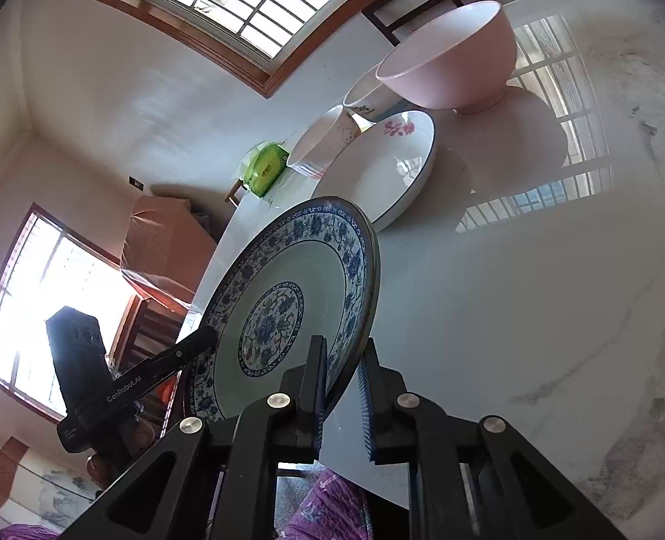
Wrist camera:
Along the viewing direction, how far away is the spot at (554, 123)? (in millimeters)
~139 mm

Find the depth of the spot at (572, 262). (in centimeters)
~10.4 cm

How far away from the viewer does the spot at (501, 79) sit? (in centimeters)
~14.6 cm

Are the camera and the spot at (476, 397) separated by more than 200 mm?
no

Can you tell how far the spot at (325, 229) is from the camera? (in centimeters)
~18.3 cm

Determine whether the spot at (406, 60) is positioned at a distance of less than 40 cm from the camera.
yes

